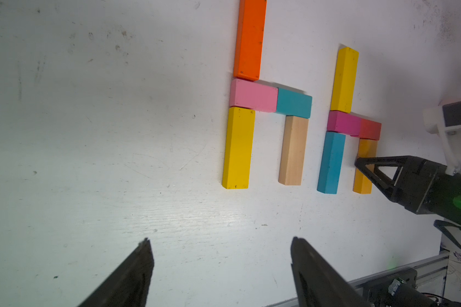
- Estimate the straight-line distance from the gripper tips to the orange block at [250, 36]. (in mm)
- About 202 mm from the orange block at [250, 36].
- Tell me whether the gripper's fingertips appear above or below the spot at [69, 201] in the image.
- The gripper's fingertips appear below the spot at [69, 201] in the image.
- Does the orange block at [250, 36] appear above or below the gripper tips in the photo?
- In the photo, the orange block at [250, 36] is above the gripper tips.
